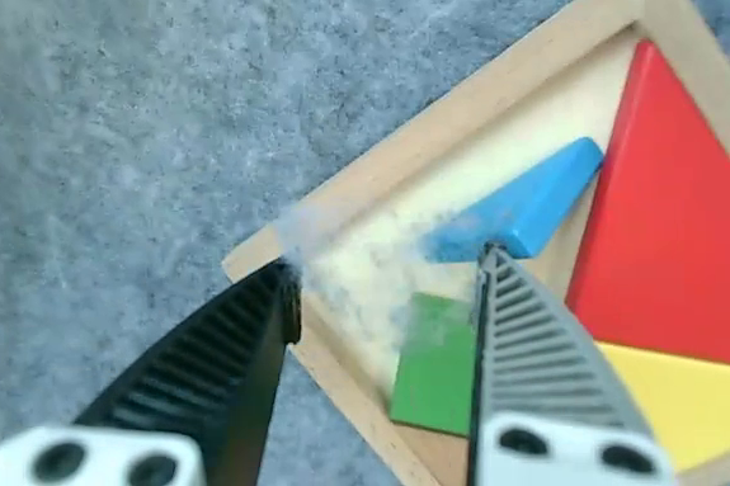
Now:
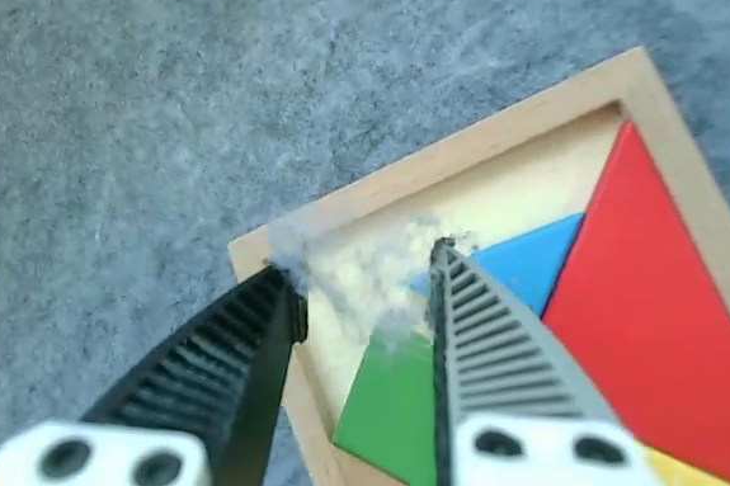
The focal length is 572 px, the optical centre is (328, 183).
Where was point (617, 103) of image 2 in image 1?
[633, 24]
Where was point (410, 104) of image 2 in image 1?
[384, 63]
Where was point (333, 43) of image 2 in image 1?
[271, 8]
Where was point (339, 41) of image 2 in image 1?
[278, 3]
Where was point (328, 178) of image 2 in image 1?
[310, 167]
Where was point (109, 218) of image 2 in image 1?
[68, 259]
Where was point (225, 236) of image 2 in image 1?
[212, 251]
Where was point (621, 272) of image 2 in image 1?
[654, 210]
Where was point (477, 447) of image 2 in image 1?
on the gripper
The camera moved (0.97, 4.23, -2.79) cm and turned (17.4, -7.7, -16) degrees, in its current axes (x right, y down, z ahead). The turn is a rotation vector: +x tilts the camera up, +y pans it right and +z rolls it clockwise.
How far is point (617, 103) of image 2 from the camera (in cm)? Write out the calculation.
Match in image 1: (633, 24)
Lens distortion: small
Corrected for the turn = (633, 24) rotated by (-17.4, 7.7, 16) degrees = (744, 301)
Parallax in y = 301 − 103 = 198 px
Pixels from centre = 301 − 183 = 118 px
Depth = (focal length × move down − pixels from centre × move ahead) / parallax = (572 × 4.23 − 118 × (-2.79)) / 198 = (2419.56 − (-329.22)) / 198 = 2748.78 / 198 = 13.9 cm
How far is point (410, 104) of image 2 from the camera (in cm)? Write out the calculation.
Match in image 1: (384, 63)
Lens distortion: small
Corrected for the turn = (384, 63) rotated by (-17.4, 7.7, 16) degrees = (469, 267)
Parallax in y = 267 − 104 = 163 px
Pixels from centre = 267 − 183 = 84 px
Depth = (focal length × move down − pixels from centre × move ahead) / parallax = (572 × 4.23 − 84 × (-2.79)) / 163 = (2419.56 − (-234.36)) / 163 = 2653.92 / 163 = 16.3 cm
